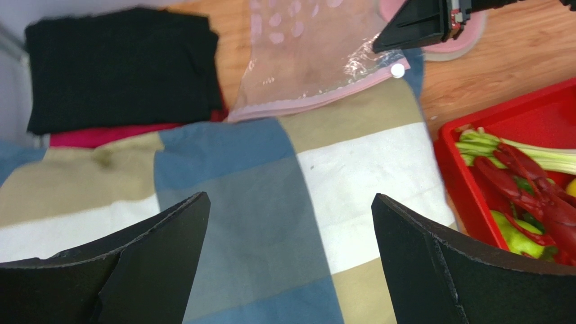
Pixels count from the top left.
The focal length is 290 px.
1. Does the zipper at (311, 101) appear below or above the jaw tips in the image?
Above.
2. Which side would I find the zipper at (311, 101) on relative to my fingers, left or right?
right
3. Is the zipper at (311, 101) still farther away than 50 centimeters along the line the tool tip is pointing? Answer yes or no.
No.
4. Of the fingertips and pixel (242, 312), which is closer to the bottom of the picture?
Pixel (242, 312).
